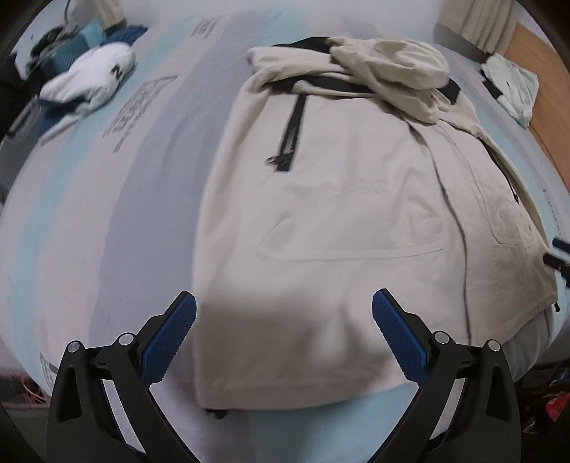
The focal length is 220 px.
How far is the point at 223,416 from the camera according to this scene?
0.392ft

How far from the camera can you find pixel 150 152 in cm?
22.4

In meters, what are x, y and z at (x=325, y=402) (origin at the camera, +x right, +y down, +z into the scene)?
(0.030, 0.122, 0.125)

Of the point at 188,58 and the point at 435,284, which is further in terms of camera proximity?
the point at 188,58

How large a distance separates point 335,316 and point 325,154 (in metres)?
0.16

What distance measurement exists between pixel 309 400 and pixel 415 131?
1.097 ft

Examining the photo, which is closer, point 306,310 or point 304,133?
point 306,310

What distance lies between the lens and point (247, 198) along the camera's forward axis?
19.4 centimetres

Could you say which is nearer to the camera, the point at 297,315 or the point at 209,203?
the point at 297,315

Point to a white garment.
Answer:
(86, 86)

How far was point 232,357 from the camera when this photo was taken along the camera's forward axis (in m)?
0.14

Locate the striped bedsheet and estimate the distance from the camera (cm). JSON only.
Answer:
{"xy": [143, 214], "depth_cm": 18.8}

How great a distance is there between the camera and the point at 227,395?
12.2 cm

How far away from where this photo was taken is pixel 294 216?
18.5cm

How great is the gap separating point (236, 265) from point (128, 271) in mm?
106

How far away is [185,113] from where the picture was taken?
25.9cm

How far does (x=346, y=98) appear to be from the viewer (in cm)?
27.6

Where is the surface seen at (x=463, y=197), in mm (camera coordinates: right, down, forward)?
(205, -44, 189)

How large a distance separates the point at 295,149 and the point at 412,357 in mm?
212
